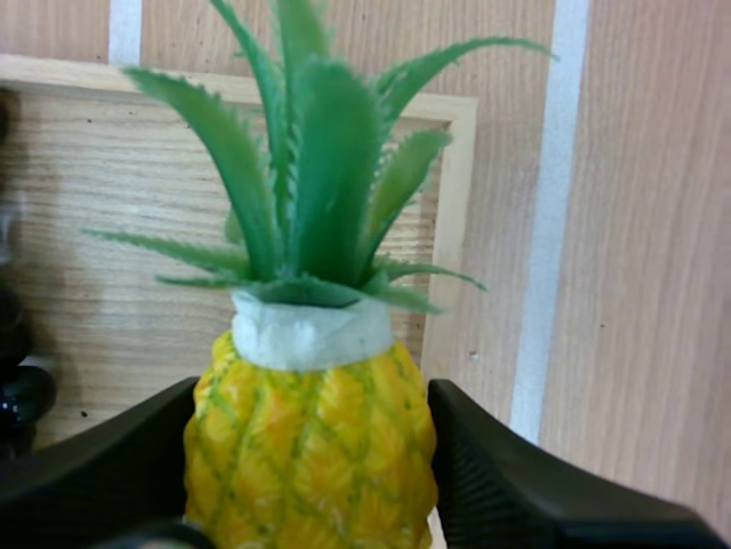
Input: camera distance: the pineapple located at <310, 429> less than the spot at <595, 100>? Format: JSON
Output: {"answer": true}
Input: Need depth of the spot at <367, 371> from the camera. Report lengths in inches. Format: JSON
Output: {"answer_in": 4}
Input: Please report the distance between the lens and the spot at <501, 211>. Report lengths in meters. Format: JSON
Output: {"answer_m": 0.16}
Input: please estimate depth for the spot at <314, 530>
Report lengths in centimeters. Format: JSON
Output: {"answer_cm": 8}
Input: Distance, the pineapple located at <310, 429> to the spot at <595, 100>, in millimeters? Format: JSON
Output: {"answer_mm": 151}
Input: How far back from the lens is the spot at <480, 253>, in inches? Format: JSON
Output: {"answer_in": 7}
